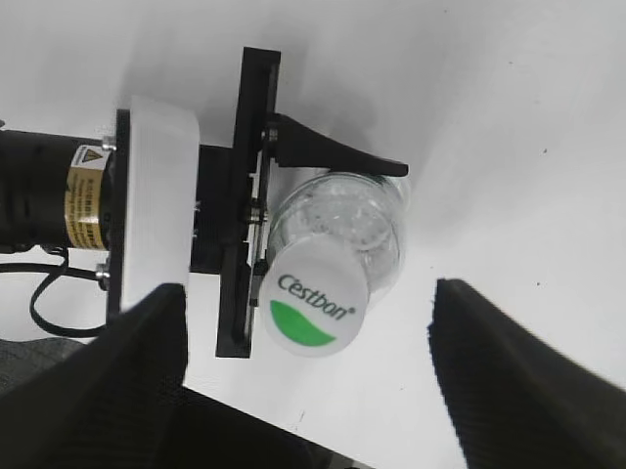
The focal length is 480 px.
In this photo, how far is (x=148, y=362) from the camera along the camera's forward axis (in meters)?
0.096

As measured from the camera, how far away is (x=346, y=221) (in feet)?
0.617

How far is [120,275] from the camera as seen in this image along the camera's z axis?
0.547 feet

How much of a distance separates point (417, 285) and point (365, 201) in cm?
13.6

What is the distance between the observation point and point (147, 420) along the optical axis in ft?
0.317

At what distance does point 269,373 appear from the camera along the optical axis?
0.341 meters

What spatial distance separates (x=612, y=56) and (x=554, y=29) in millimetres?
35

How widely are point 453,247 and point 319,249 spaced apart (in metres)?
0.184

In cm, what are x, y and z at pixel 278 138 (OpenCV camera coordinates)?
(-1.8, -3.8, 23.1)

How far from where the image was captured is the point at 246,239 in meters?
0.256

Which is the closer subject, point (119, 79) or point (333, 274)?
point (333, 274)

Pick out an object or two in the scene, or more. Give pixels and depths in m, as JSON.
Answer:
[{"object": "cap", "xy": [311, 300], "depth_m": 0.135}]

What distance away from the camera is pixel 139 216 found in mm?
162

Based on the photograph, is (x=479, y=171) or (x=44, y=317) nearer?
(x=479, y=171)

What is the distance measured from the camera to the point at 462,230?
30.2cm

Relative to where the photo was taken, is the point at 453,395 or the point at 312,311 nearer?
the point at 453,395

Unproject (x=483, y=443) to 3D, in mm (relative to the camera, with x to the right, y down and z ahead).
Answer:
(32, 43, 92)

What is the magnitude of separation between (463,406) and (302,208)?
10.8 centimetres
